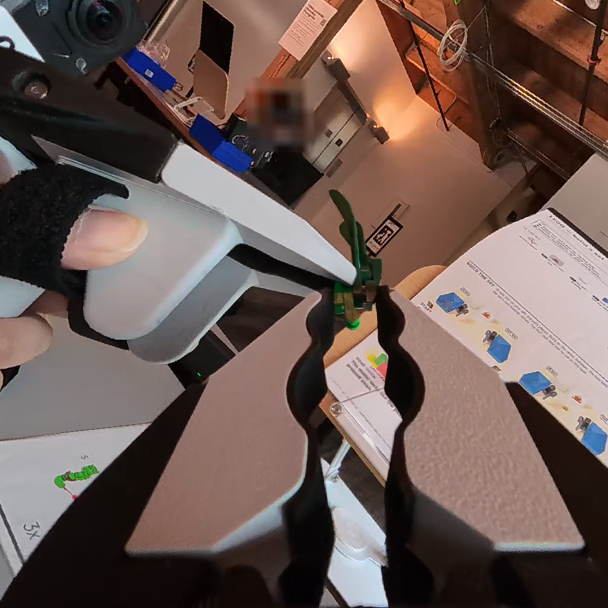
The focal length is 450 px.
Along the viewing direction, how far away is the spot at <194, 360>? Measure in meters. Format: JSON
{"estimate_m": 0.62}
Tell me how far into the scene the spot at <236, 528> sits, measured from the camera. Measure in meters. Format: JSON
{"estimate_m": 0.07}
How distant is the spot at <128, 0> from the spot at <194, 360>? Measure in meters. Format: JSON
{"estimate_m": 0.47}
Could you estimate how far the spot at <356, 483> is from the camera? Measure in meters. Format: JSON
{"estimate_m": 2.23}
